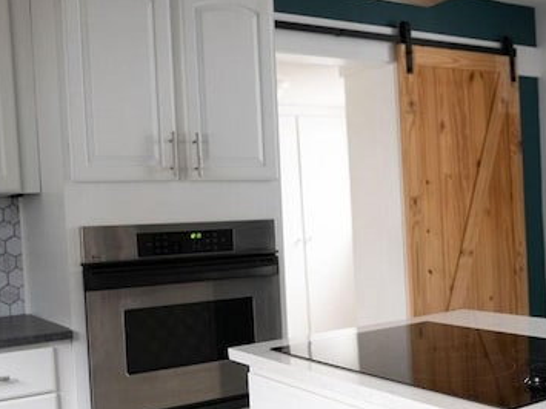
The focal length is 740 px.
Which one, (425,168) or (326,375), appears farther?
(425,168)

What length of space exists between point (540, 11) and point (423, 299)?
190 cm

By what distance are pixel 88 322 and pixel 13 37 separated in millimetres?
1078

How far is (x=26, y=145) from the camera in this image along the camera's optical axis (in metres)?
2.77

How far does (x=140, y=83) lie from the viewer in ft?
8.64

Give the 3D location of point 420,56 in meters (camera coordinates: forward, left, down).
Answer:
(3.88, -0.77, -0.78)

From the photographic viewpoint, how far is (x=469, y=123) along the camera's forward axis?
407 cm

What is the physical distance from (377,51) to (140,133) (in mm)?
1614

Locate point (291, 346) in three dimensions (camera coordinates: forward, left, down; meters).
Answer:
(1.89, -0.05, 0.37)

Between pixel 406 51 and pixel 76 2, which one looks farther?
pixel 406 51

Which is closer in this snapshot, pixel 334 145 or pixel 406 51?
pixel 406 51

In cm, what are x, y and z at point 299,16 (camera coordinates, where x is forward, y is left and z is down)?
(352, -13, -88)

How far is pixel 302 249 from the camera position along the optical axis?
20.4 feet

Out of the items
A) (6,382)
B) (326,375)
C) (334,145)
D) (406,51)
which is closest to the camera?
(326,375)

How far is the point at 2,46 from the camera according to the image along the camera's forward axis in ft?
9.02

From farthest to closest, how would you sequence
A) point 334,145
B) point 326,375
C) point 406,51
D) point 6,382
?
point 334,145, point 406,51, point 6,382, point 326,375

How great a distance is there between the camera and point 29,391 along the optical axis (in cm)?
246

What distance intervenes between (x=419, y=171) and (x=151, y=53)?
1.72 metres

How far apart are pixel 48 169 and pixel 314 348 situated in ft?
4.31

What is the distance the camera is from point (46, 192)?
2.70 m

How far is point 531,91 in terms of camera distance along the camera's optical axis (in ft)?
14.3

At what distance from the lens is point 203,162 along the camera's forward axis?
108 inches

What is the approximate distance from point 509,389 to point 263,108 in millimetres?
1814
